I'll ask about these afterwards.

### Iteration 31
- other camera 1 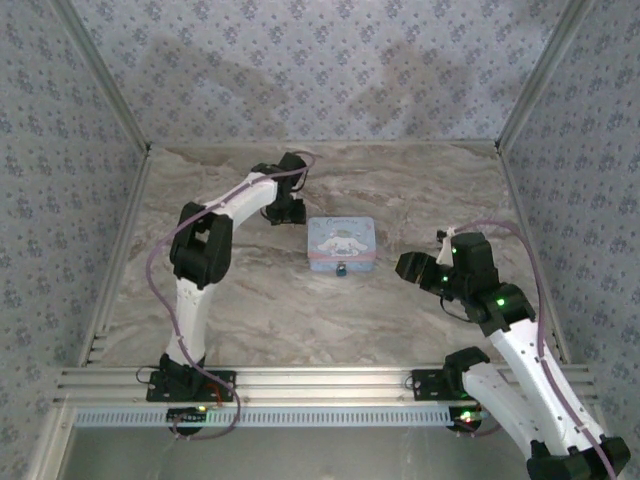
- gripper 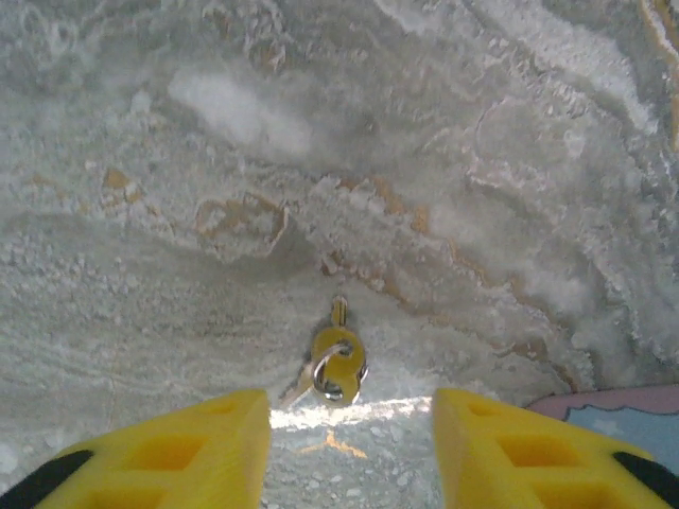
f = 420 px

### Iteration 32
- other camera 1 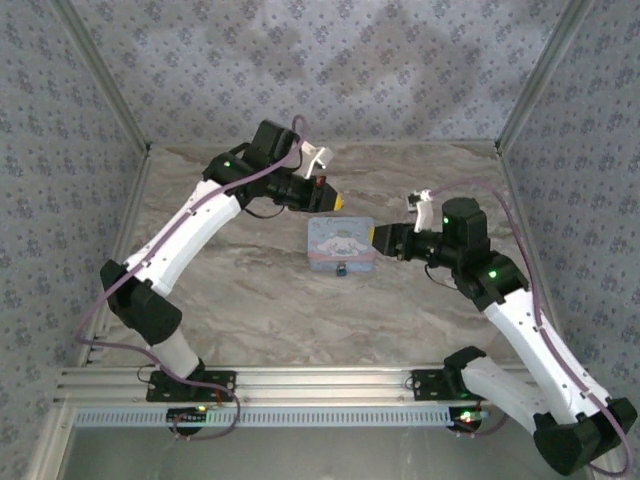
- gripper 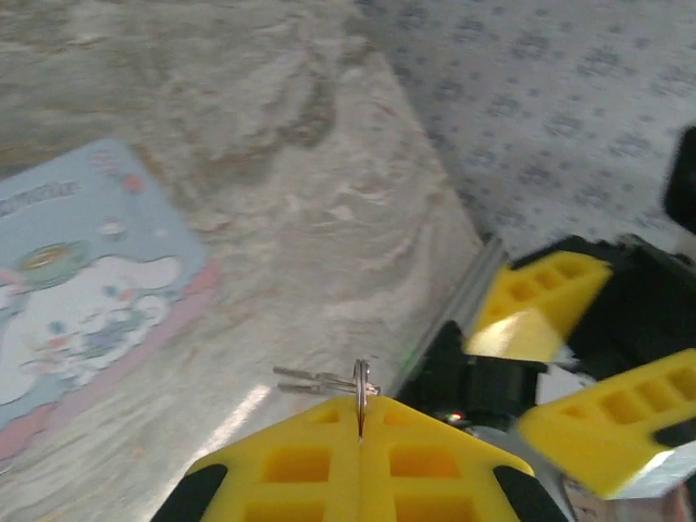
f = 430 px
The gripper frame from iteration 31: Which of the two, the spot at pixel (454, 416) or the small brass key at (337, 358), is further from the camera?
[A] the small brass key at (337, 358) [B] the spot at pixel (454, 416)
[A]
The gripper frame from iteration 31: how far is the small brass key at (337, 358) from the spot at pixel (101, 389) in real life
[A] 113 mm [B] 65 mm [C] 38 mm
[B]

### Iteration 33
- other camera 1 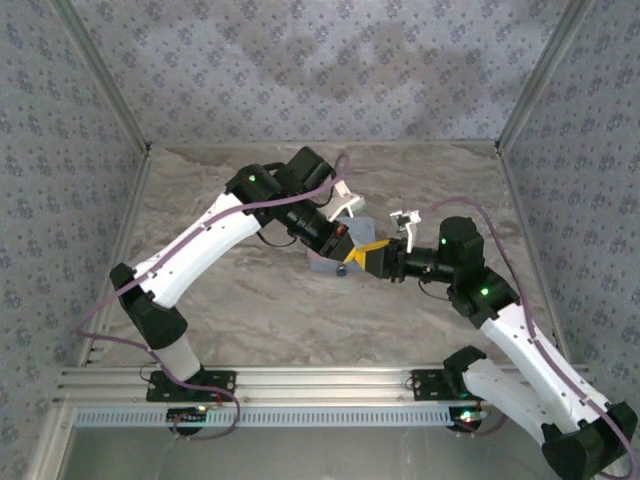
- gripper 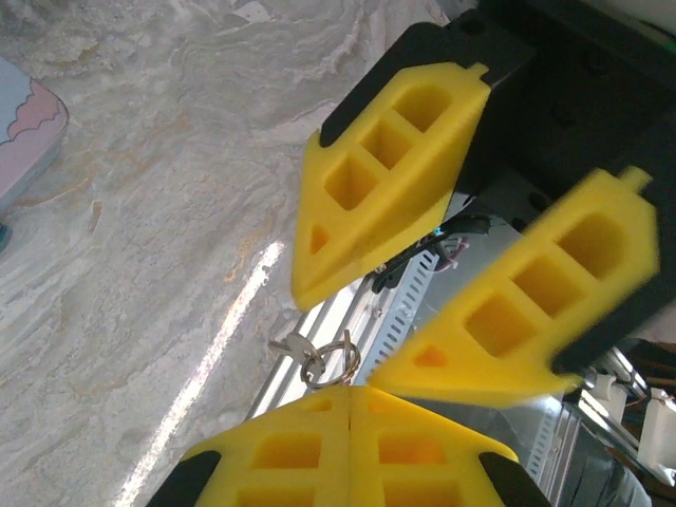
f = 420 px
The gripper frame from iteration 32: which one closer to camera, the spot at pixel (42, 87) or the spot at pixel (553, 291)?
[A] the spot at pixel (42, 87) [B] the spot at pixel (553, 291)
[B]
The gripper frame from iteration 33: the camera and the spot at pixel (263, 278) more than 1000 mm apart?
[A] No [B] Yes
[A]
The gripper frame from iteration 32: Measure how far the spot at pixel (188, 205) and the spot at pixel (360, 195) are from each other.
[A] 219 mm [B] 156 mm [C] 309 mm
[A]
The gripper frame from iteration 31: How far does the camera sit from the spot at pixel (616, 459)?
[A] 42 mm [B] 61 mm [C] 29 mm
[B]
